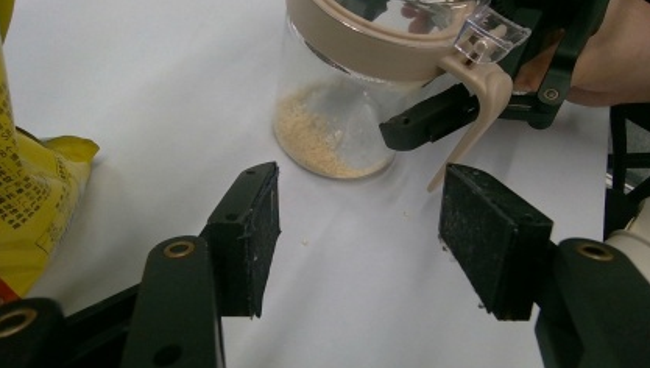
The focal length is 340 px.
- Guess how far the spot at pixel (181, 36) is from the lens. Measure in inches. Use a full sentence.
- The camera is separated from the spot at pixel (181, 36) by 8.9in.
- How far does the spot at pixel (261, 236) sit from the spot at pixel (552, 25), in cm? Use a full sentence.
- The straight-line distance between the spot at pixel (552, 25) and the spot at pixel (261, 236) is 17.6cm.
